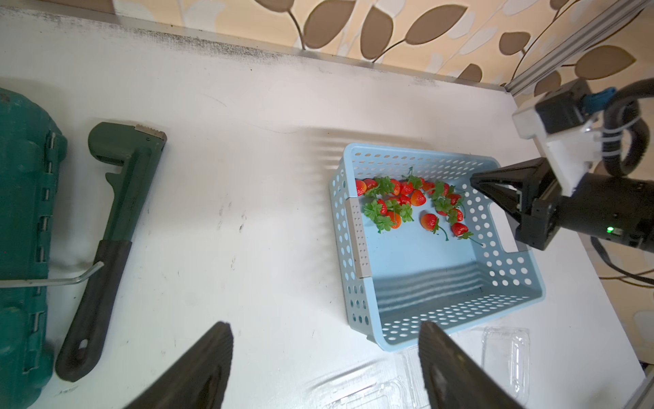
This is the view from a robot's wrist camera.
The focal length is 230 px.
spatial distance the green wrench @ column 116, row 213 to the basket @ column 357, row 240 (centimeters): 24
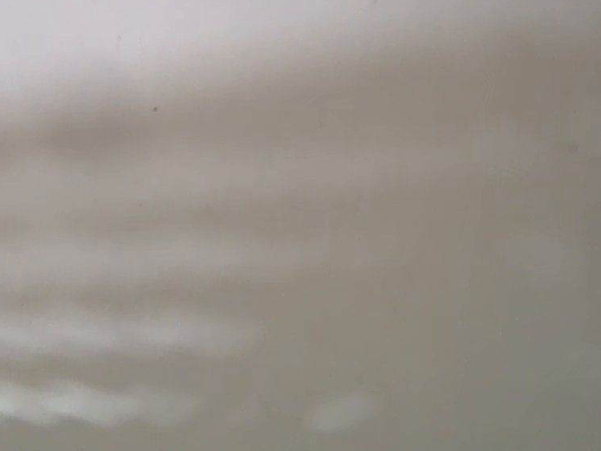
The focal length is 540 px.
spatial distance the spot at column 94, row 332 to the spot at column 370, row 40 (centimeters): 8
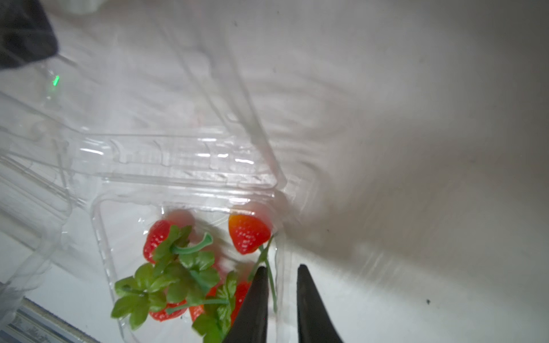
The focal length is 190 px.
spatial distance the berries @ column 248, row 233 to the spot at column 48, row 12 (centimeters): 16
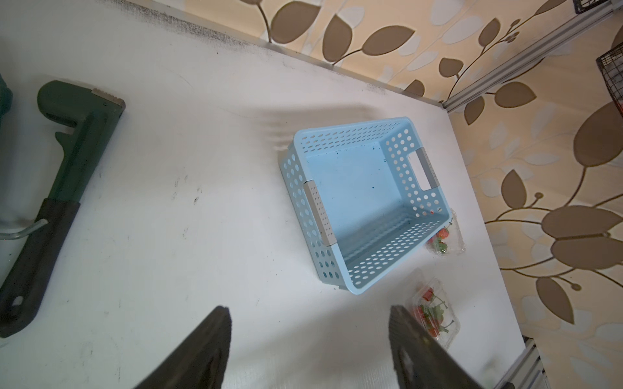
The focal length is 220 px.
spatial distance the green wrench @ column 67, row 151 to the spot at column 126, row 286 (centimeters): 14
